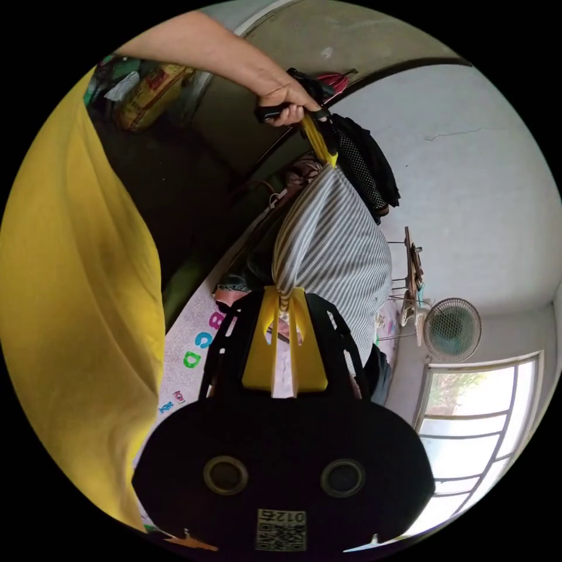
From where the picture was taken, point (359, 183) is about 641 millimeters away.
From point (359, 183) to point (376, 213) it is 175 millimeters.
The estimated depth of point (351, 178) from the camera is 646 millimeters.
